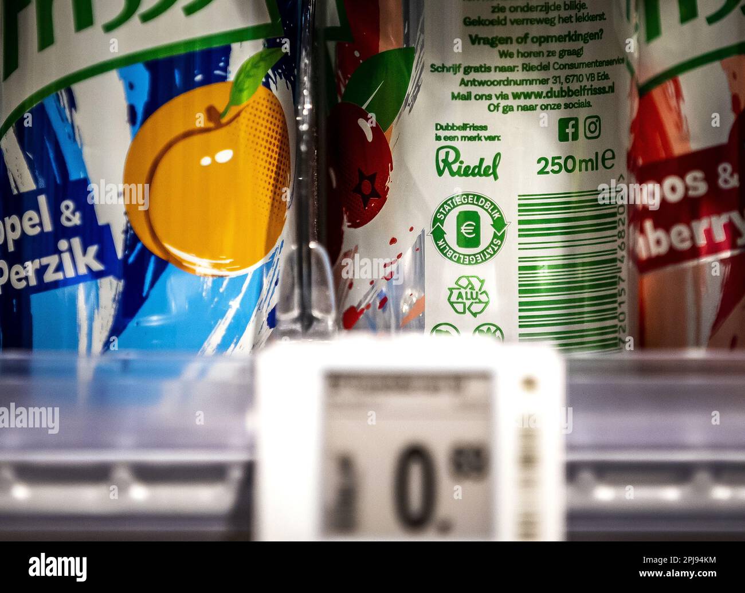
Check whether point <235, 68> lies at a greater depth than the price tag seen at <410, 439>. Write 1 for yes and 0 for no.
1

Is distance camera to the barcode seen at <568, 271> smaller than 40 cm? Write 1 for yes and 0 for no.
1

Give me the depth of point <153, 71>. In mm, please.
Somewhere near 213 mm.

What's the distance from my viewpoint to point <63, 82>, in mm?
It's about 214 mm away.

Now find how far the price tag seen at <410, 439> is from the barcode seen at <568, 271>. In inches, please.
Straight line: 2.4 in.

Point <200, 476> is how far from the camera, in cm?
Somewhere near 18.4 cm.

